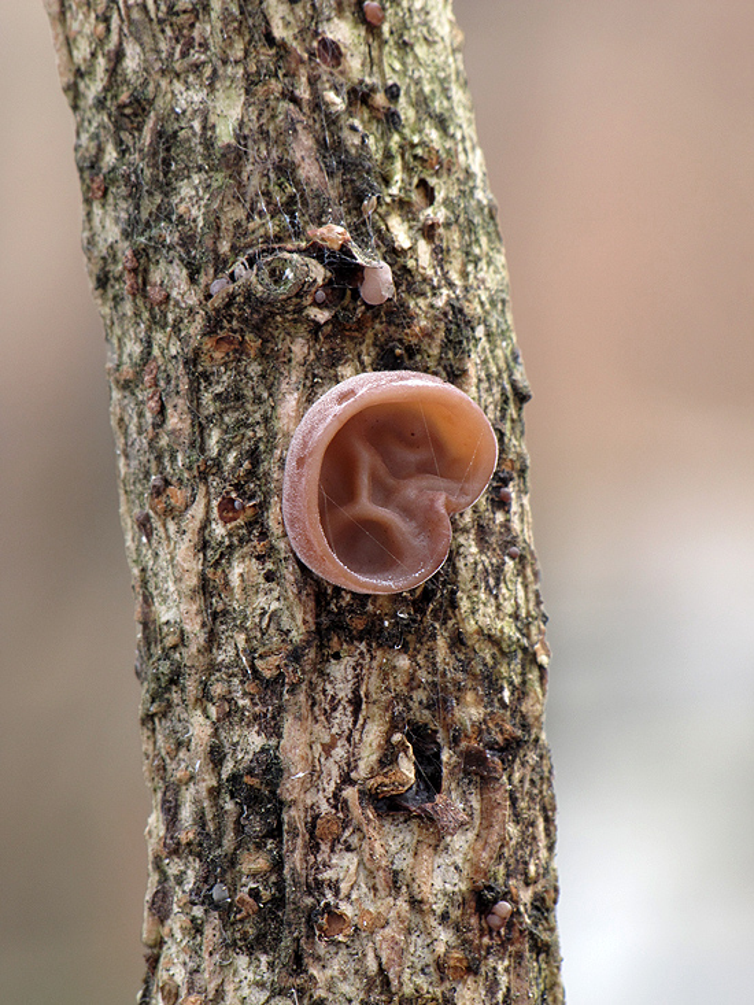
Less than 5.7 cm between the lens and the pink-brown ear-shaped mushroom near (384,477)? Yes or no? -> No.
Pixel (217,827) and pixel (383,424): distance? -> 4.6 cm.
Depth to pixel (383,424), please. -> 12.5 cm.
How far away from the viewer does pixel (151,650) sit? -> 13.1 cm.
Distance, pixel (151,650) to the pink-brown ear-shaped mushroom near (384,477)? -> 3.2 cm.
Camera distance of pixel (217,827)? -> 12.4 cm.
